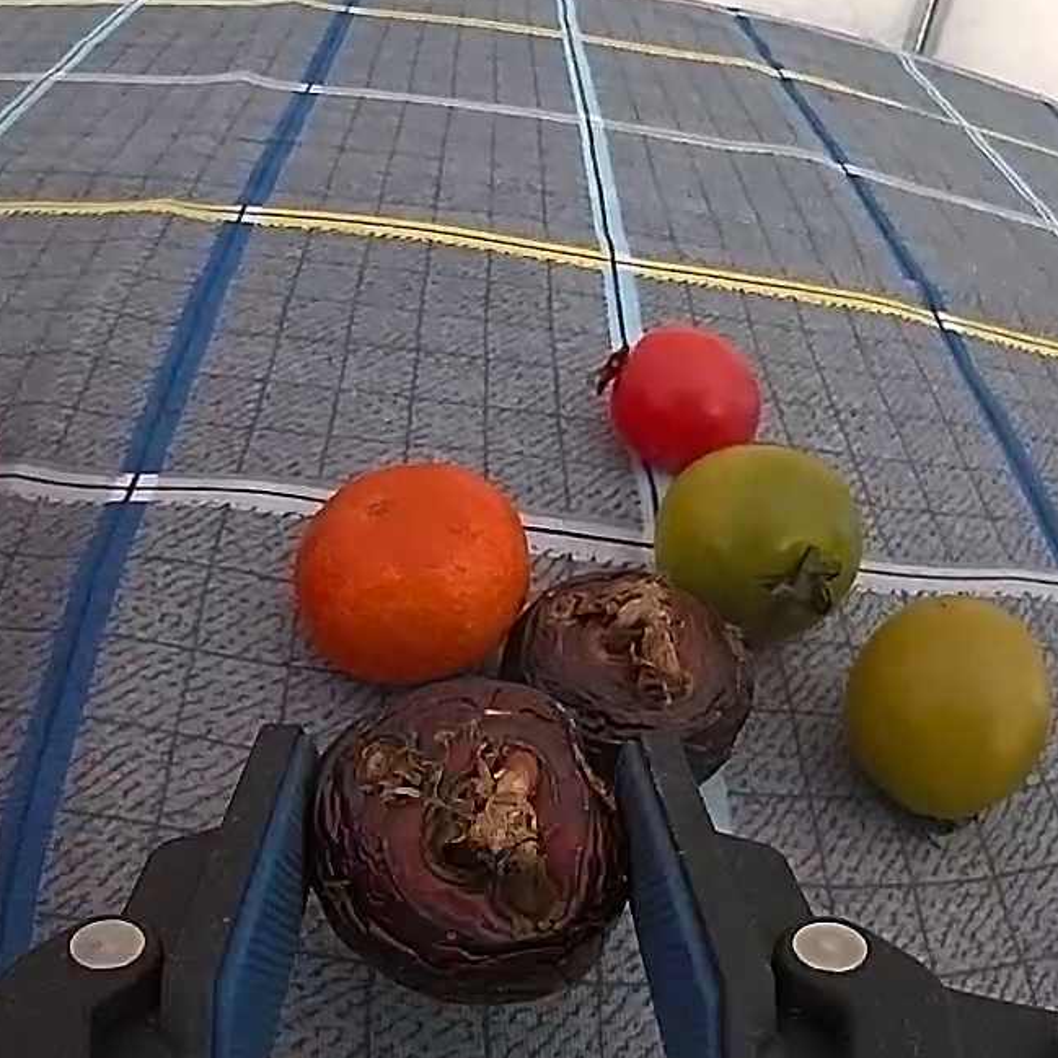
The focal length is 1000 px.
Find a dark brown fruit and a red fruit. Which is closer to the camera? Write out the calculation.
Dark brown fruit: pixel (462, 819), depth ≈ 9.9 cm
Red fruit: pixel (680, 393), depth ≈ 19.8 cm
Depths: 9.9 < 19.8
Answer: dark brown fruit
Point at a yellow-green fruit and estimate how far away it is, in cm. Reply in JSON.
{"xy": [951, 709], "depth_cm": 13.6}
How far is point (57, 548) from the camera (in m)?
0.175
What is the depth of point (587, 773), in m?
0.108
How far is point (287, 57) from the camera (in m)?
0.369
